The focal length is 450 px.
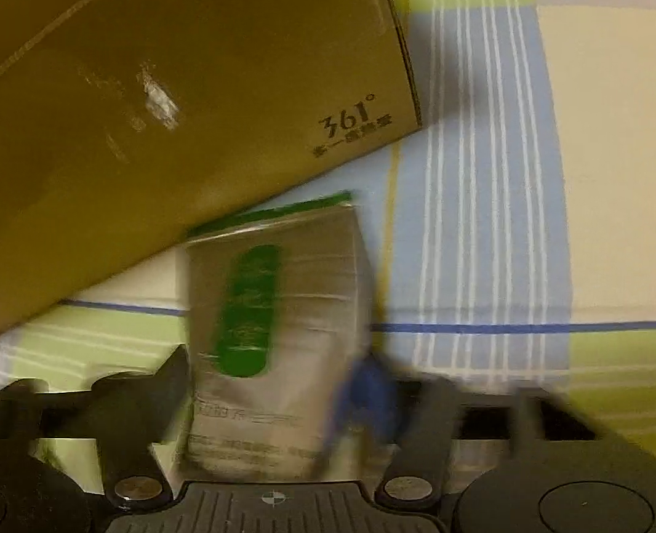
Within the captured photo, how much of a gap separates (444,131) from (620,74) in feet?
0.323

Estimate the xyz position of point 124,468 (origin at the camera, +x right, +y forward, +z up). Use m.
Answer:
(-0.030, 0.060, -0.031)

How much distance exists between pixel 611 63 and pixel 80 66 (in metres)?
0.226

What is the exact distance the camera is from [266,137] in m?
0.167

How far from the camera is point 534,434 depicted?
7.3 cm

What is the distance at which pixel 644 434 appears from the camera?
13.0cm

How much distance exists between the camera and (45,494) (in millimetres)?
49

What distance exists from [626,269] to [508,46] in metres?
0.122

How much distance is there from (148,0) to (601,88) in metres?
0.193

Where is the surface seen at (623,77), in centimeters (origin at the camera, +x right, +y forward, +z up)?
(14.6, 17.5, 8.7)

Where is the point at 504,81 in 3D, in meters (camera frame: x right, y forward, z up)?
(0.085, 0.193, 0.085)

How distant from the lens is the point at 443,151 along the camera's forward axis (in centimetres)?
19.0

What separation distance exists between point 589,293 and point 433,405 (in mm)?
104

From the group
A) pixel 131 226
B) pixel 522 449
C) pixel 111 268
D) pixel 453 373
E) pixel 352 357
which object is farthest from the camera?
pixel 111 268

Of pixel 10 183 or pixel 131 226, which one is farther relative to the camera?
pixel 131 226

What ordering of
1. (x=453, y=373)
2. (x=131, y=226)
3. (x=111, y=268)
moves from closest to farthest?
(x=453, y=373) < (x=131, y=226) < (x=111, y=268)

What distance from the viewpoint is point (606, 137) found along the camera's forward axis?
169 mm

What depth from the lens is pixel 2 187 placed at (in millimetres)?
135

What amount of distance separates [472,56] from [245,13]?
5.20 inches

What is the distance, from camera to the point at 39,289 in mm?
203

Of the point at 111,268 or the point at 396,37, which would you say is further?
the point at 111,268

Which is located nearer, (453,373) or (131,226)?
(453,373)

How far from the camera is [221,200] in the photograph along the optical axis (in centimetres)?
19.2
